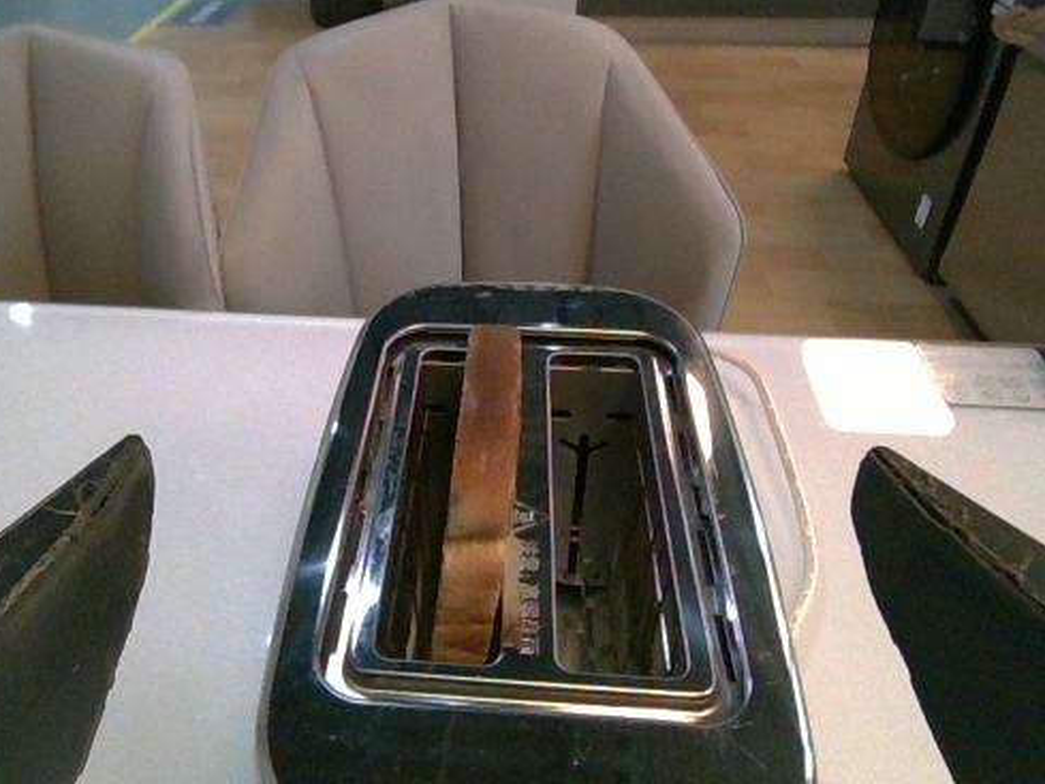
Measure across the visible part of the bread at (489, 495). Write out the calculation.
True size ≈ 1.8 cm
Endpoints: (451, 491), (513, 498)
Apparent size = √((513 − 451)² + (498 − 491)²) = 62 px
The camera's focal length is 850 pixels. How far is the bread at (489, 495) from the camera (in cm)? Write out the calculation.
Depth = focal length × true size ÷ apparent size = 850 × 1.8 ÷ 62 = 24.7 cm
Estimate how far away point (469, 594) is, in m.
0.247
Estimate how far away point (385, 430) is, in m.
0.326
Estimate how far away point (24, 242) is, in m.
0.861
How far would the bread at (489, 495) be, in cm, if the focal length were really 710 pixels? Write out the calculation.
Depth = focal length × true size ÷ apparent size = 710 × 1.8 ÷ 62 = 20.6 cm
